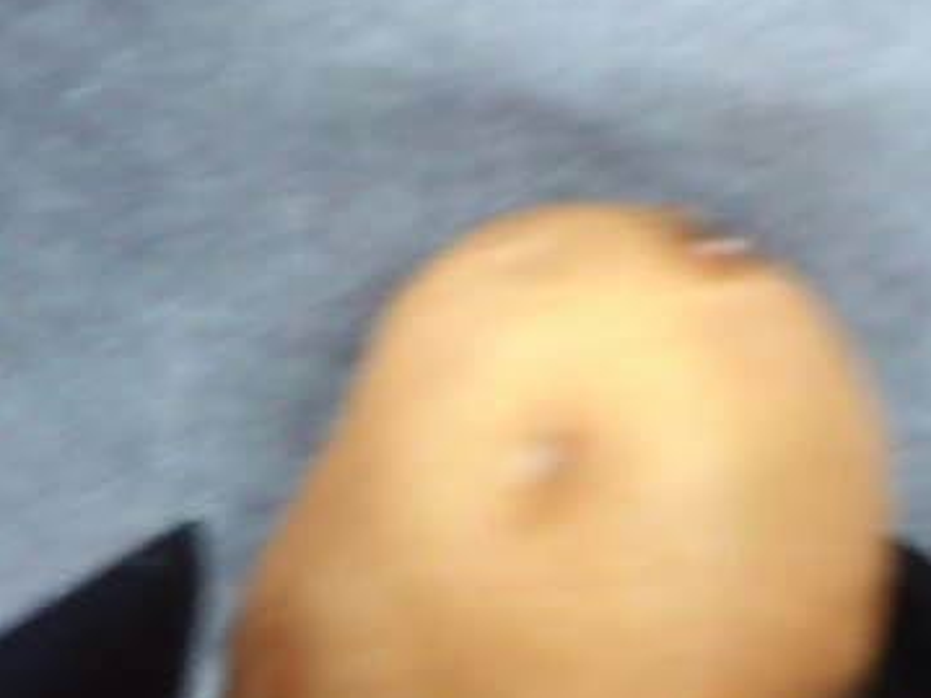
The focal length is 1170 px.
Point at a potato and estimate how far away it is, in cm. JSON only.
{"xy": [561, 605], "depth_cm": 8.9}
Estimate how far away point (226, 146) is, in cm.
14.6
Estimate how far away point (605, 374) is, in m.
0.09
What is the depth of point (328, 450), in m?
0.11
